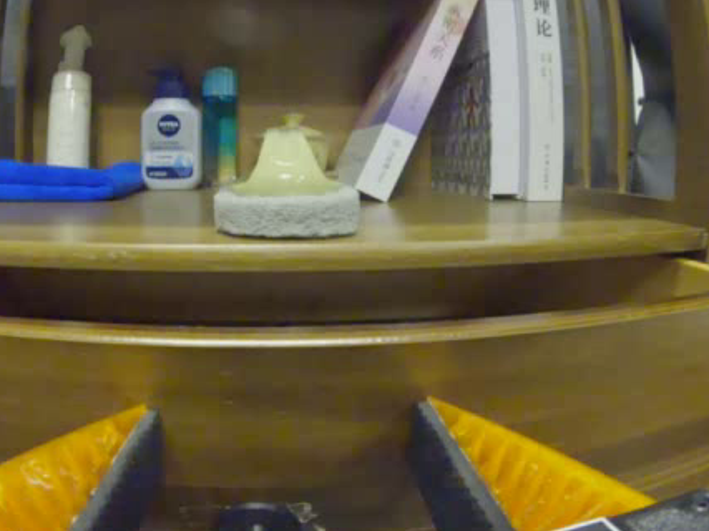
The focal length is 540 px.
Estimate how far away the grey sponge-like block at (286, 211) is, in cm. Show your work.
Real span ≈ 7.0 cm
Opposite edges: (214, 213), (357, 211)
Span in the image = √((357 - 214)² + (213 - 211)²) = 143 px
Distance = focal length · real span / span in the image = 540 · 7.0 / 143 = 26.4 cm
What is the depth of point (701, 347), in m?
0.14
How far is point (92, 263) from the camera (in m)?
0.23
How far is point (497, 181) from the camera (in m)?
0.43
